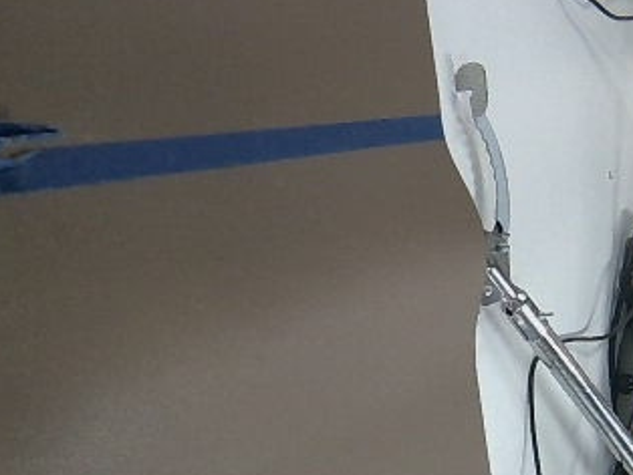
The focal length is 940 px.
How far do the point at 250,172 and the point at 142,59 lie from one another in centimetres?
4.9

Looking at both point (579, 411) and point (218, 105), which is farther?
point (579, 411)

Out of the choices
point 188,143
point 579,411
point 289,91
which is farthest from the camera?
point 579,411

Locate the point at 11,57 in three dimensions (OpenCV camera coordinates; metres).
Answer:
(-0.071, -0.042, 0.221)

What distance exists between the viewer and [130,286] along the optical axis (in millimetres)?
242

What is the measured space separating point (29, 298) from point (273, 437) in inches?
3.74

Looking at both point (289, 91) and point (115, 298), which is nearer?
point (115, 298)

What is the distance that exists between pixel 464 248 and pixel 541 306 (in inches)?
12.76

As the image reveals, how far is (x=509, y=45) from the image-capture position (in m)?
0.66

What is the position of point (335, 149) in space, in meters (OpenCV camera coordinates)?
(0.006, -0.029, 0.317)

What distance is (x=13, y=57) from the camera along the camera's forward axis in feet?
0.73

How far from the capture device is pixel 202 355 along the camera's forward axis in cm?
26.0

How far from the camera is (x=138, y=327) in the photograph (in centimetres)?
24.3

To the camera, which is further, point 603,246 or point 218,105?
point 603,246

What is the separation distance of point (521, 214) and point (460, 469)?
32.7cm

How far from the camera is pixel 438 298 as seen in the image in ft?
1.18

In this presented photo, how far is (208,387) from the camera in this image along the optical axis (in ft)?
0.86

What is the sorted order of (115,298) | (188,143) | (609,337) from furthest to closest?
(609,337) → (188,143) → (115,298)

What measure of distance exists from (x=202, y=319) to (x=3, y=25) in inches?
3.63

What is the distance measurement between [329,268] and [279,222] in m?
0.03

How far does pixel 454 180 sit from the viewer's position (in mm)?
373

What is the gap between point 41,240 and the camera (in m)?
0.22

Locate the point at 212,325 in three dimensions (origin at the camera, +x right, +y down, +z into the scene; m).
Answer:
(-0.030, 0.025, 0.265)
